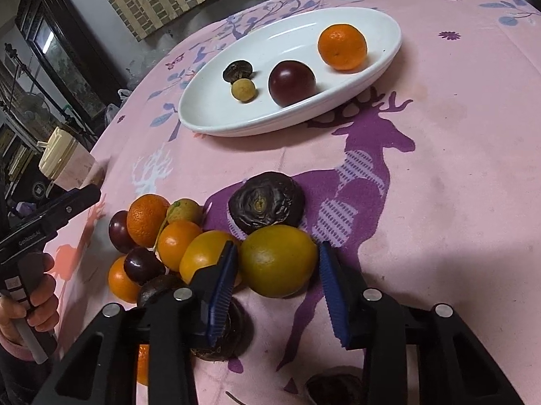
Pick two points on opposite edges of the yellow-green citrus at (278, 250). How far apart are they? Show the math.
Physical size ≈ 3.7 cm
Edges: (278, 224), (278, 298)
Apparent size = 298 - 224 = 74 px
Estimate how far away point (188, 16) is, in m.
0.966
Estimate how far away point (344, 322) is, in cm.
6.8
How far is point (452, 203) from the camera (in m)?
0.111
